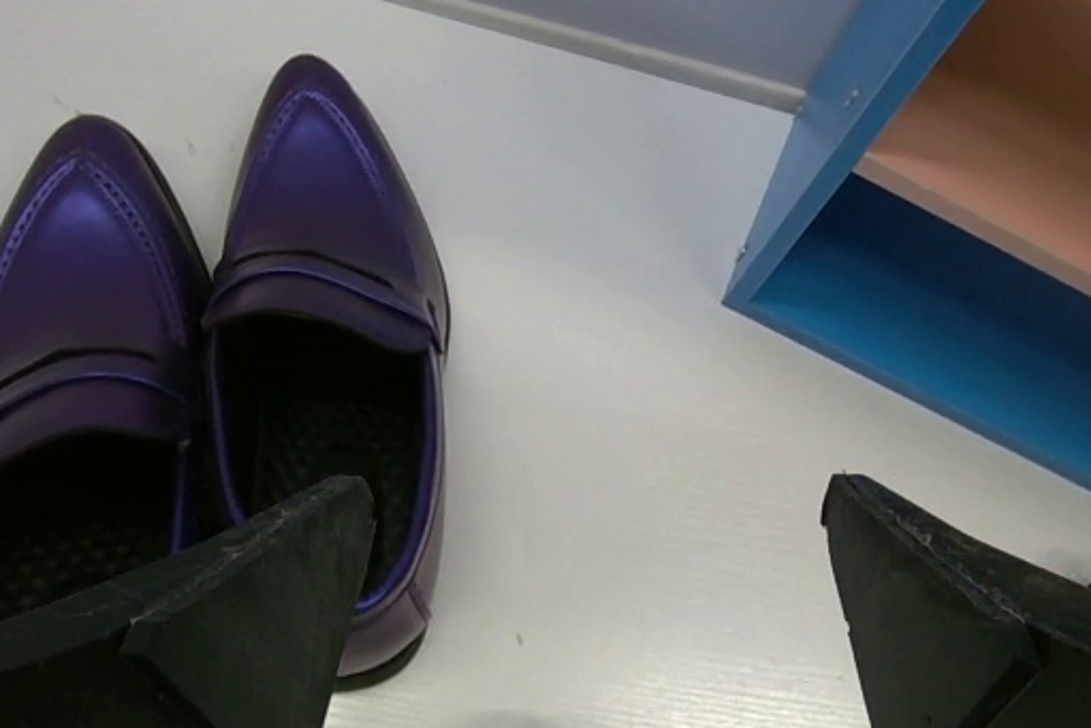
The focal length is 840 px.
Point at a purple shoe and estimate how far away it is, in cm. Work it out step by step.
Location: (327, 314)
Opposite edges: (208, 368), (441, 374)
Apparent size = √((441 − 208)² + (374 − 368)²) = 233 px
Real size ≈ 8.5 cm
Distance = focal length × real size / apparent size = 840 × 8.5 / 233 = 30.6 cm
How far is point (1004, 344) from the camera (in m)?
0.512
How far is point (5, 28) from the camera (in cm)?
42.6
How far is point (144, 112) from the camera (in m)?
0.428
